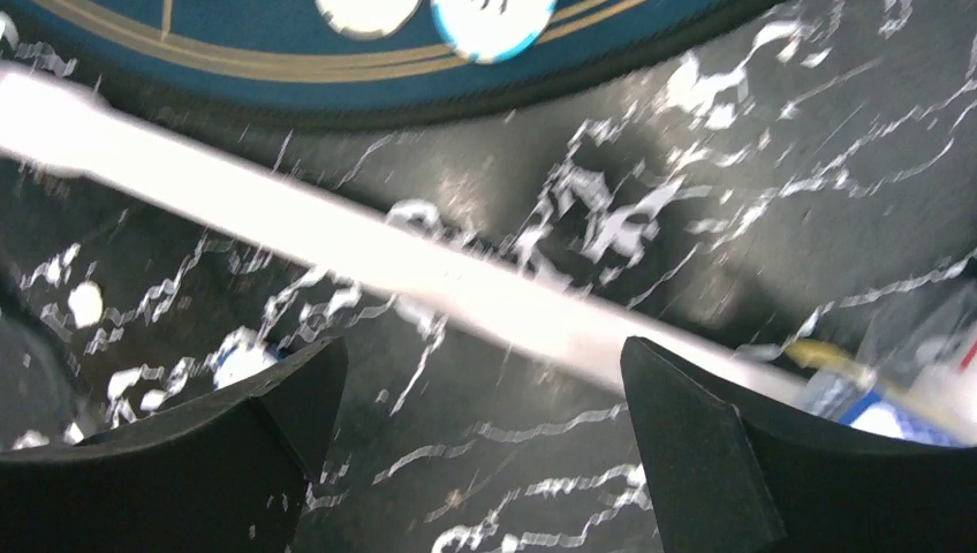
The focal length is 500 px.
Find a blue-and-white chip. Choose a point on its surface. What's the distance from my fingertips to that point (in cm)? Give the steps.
Where the fingertips would meet: pixel (483, 345), depth ≈ 14.9 cm
Blue-and-white chip: pixel (490, 29), depth ≈ 16.5 cm
Ahead = object depth − fingertip depth = 16.5 − 14.9 = 1.6 cm
Right of the fingertips ≈ 0.2 cm
Down from the fingertips ≈ -10.3 cm
Distance = √(ahead² + right² + down²) = √(1.6² + 0.2² + (-10.3)²) = 10.4 cm
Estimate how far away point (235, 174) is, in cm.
18.6
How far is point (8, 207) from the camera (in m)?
0.240
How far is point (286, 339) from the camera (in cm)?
22.3
